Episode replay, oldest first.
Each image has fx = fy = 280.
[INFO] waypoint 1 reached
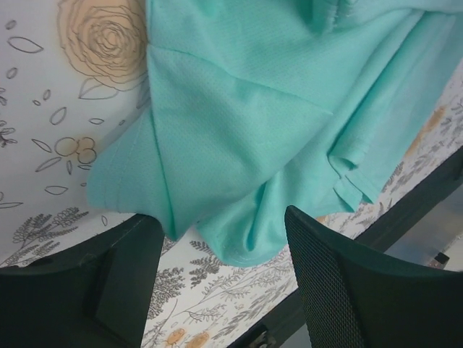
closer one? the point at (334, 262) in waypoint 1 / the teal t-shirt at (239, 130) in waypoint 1 the point at (334, 262) in waypoint 1
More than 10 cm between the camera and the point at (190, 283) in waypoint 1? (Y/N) Y
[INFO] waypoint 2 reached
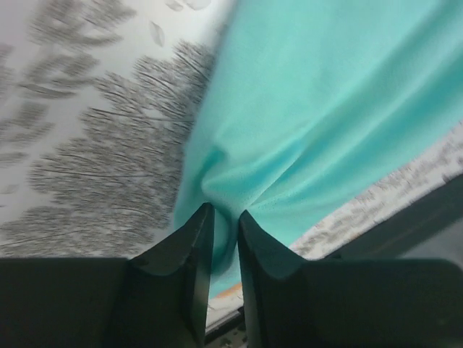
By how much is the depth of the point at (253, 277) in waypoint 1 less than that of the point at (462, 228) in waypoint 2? 12.3 cm
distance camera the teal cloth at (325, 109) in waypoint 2 15.4 cm
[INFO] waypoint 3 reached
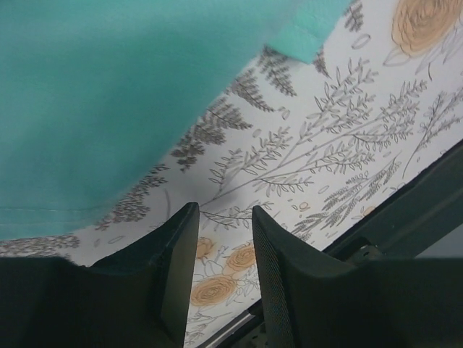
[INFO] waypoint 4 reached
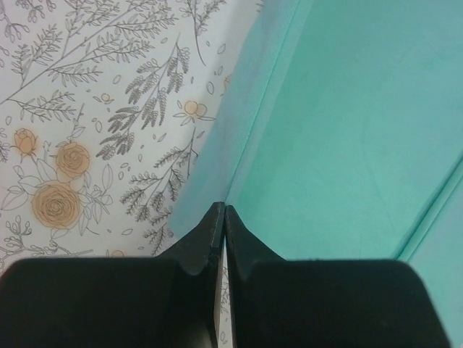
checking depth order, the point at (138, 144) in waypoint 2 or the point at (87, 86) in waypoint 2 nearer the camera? the point at (87, 86) in waypoint 2
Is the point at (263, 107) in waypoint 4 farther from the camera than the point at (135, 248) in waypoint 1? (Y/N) Y
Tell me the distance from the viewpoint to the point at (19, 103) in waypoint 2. 10.3 cm
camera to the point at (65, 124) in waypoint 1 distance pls 12.0 cm
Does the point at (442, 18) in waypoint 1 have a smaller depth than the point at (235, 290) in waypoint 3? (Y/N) Y
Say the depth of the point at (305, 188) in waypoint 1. 19.3 cm
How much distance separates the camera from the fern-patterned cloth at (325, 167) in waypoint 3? 17.2 cm
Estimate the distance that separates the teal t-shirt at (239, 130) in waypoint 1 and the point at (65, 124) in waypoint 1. 7.5 cm
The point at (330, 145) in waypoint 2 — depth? 16.8 cm
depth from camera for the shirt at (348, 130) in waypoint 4 23.0 cm
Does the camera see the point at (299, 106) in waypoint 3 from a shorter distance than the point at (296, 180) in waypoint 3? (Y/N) Y
